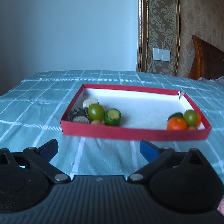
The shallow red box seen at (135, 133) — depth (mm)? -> 213 mm
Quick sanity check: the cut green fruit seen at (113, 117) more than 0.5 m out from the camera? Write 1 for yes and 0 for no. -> 0
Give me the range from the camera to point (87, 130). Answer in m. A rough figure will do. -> 0.22 m
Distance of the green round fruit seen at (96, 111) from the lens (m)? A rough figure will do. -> 0.24 m
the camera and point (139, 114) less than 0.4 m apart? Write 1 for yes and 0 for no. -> 1
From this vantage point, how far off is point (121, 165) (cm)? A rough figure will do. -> 18 cm
